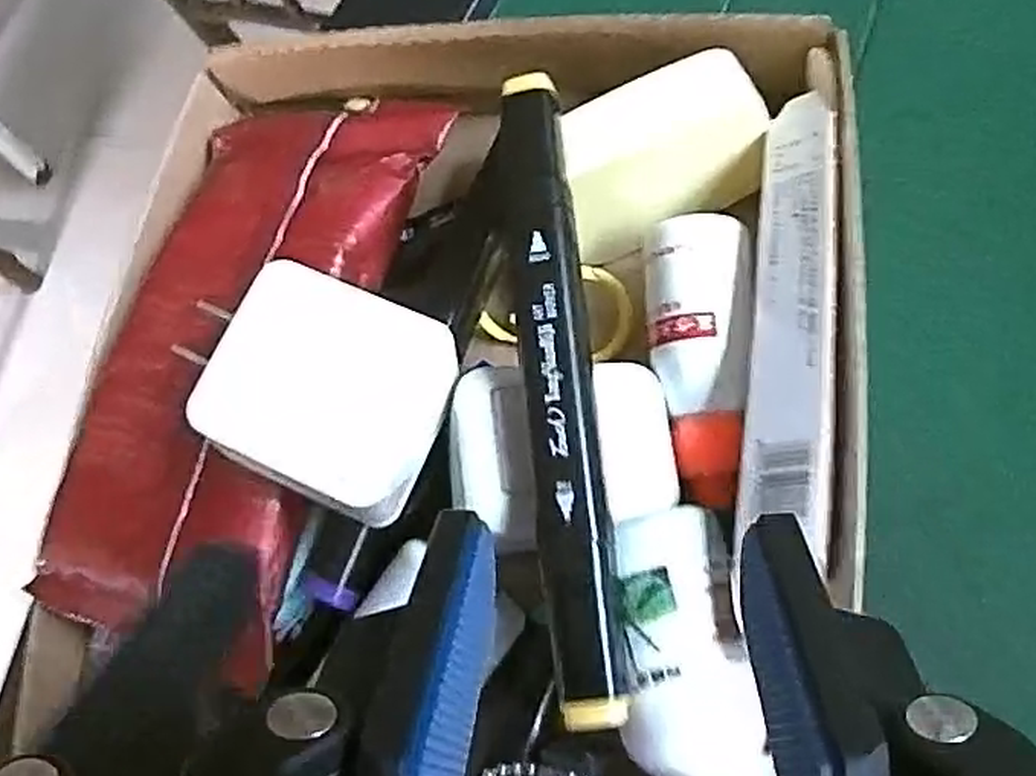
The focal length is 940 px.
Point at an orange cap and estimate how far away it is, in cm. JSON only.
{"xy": [707, 458], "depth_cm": 20.9}
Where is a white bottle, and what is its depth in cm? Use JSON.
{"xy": [678, 677], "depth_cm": 17.8}
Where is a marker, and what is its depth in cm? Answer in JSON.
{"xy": [559, 403], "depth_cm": 19.0}
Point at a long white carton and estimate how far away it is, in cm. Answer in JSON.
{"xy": [795, 311], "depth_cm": 20.2}
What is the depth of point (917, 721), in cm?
7.7
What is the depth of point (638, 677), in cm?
17.9
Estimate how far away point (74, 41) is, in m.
1.76
